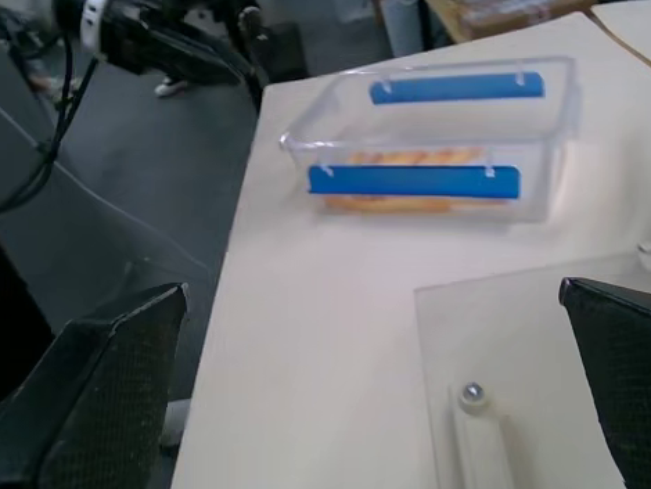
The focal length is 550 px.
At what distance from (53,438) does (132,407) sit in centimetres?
1.8

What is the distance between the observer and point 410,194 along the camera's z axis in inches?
14.14

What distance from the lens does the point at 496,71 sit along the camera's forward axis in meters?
0.42

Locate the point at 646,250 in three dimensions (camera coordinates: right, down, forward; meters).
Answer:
(0.158, 0.003, 0.262)

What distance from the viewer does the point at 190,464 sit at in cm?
27.6

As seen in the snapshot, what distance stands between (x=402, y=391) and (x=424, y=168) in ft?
0.47

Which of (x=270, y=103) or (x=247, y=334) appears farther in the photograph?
(x=270, y=103)

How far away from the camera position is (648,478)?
0.238 ft

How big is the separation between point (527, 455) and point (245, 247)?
25.4cm

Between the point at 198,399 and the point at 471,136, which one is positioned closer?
the point at 198,399

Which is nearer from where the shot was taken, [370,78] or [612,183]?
[612,183]

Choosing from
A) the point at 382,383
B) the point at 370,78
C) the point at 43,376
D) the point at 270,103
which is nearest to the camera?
the point at 43,376

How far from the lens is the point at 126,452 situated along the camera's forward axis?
0.07 meters

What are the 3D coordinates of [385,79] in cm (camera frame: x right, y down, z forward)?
(5.1, -13.9, 46.2)

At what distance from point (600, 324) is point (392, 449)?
0.18 metres

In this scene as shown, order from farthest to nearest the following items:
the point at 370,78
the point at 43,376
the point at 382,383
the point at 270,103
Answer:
the point at 270,103, the point at 370,78, the point at 382,383, the point at 43,376

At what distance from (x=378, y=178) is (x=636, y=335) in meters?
0.29

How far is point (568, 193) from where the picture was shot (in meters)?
0.37

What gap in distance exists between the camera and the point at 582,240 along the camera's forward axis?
333 millimetres

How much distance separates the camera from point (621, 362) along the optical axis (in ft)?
0.26

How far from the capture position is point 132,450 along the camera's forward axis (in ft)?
0.25

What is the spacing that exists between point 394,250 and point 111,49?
246 millimetres

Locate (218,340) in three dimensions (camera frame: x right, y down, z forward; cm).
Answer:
(-6.7, 6.0, 34.5)
